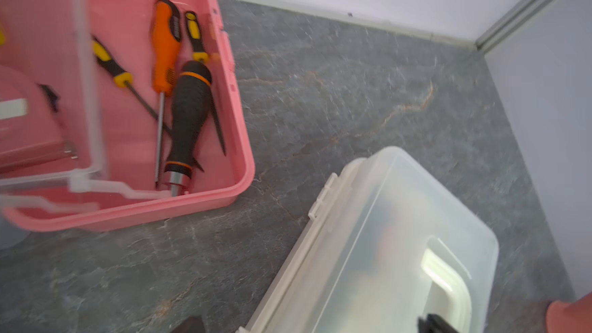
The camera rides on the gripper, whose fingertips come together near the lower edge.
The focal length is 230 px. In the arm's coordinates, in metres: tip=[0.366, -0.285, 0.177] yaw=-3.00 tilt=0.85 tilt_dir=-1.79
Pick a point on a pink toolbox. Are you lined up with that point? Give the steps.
Pink toolbox: pixel (120, 20)
Going straight down, the gripper lands at: (250, 298)
Offset right in the image ≈ -0.165 m
Offset up in the image ≈ 0.281 m
Image right, in the arm's axes = (cos(yaw), sin(yaw)) = (cos(-3.00), sin(-3.00)) = (-0.990, -0.141)
Image up, in the arm's axes = (-sin(yaw), cos(yaw)) = (0.141, -0.990)
Move = offset right × image right + offset up × image up = -0.165 × (-0.990, -0.141) + 0.281 × (0.141, -0.990) = (0.203, -0.255) m
New position = tip + move = (0.366, -0.285) + (0.203, -0.255) = (0.569, -0.540) m
Length of the move = √(0.203² + (-0.255)²) = 0.326 m
Lined up (within 0.02 m)? 0.326 ≥ 0.02, so no
